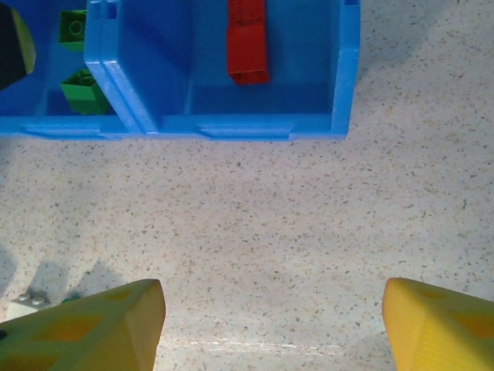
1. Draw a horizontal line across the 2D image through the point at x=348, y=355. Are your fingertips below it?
No.
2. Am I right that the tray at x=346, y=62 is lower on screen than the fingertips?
No.
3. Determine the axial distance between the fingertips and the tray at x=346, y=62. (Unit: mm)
120 millimeters more.
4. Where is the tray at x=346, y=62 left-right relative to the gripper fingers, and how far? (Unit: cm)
Estimate: 4.1 centimeters to the right.
